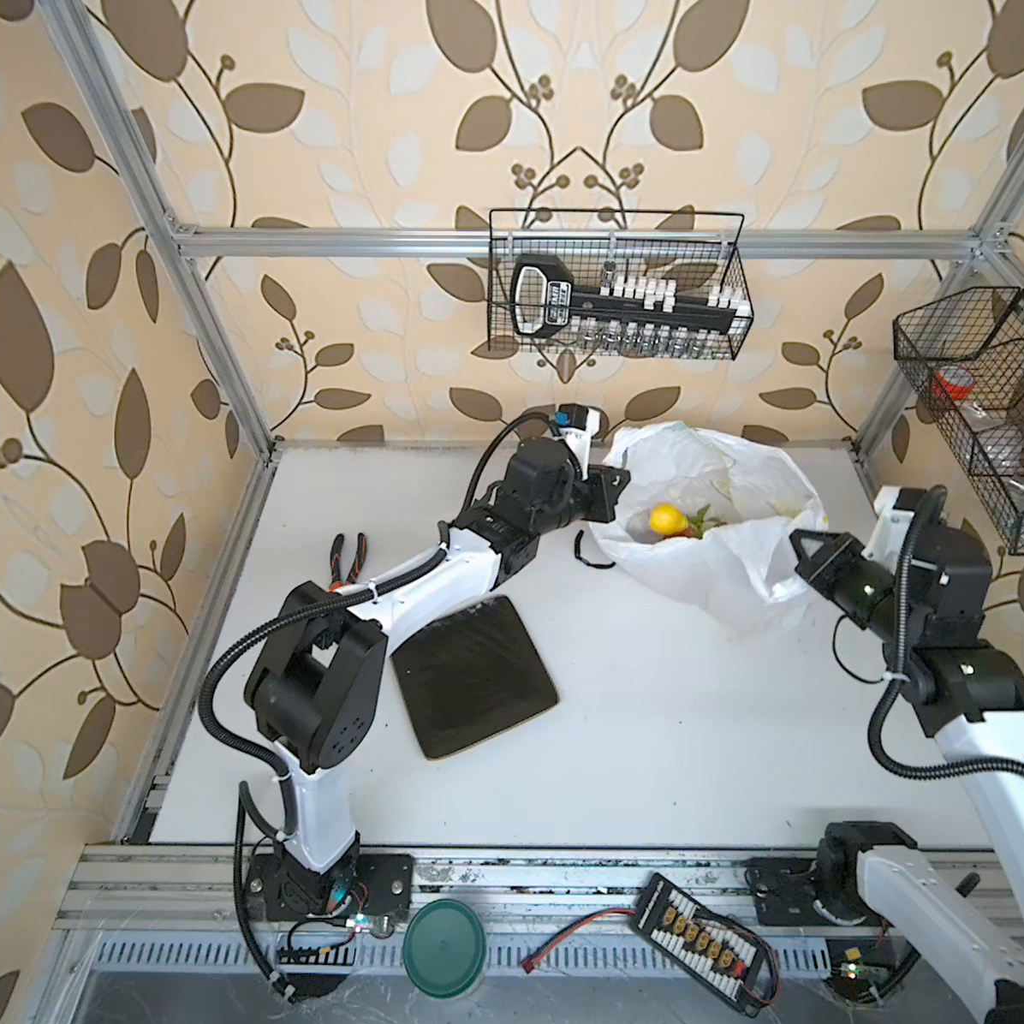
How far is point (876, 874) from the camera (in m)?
0.616
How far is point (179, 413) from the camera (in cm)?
100.8
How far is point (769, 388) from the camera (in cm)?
117.3
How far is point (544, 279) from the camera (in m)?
0.836
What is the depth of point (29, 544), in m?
0.704
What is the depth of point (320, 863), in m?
0.625
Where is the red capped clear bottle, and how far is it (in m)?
(954, 382), 0.894 m
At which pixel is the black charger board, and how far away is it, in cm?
(722, 958), 69.6 cm
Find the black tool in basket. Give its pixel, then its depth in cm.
(545, 303), 86.7 cm
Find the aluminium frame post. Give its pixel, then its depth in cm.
(96, 68), 76.8 cm
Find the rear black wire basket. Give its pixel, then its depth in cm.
(685, 299), 83.7 cm
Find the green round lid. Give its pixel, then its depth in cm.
(444, 940), 63.1 cm
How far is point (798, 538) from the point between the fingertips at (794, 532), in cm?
1.7
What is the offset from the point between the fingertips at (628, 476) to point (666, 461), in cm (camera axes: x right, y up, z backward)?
6.4, 2.5, -5.7
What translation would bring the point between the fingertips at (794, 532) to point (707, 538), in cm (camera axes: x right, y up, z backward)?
-7.6, -1.2, -9.7
